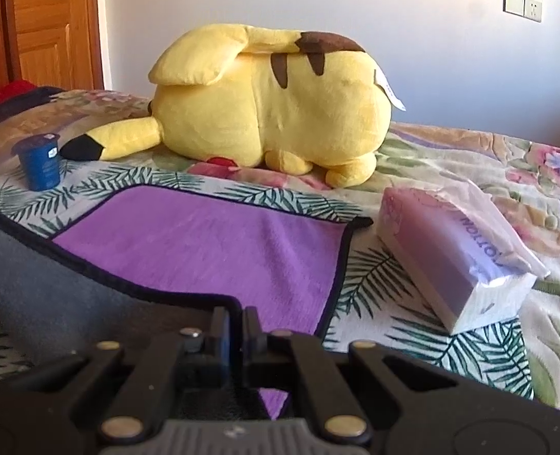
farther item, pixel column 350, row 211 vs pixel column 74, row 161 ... pixel column 74, row 161
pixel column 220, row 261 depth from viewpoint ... 33.2 centimetres
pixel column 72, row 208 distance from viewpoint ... 40.3 centimetres
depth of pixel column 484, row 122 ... 134.0 centimetres
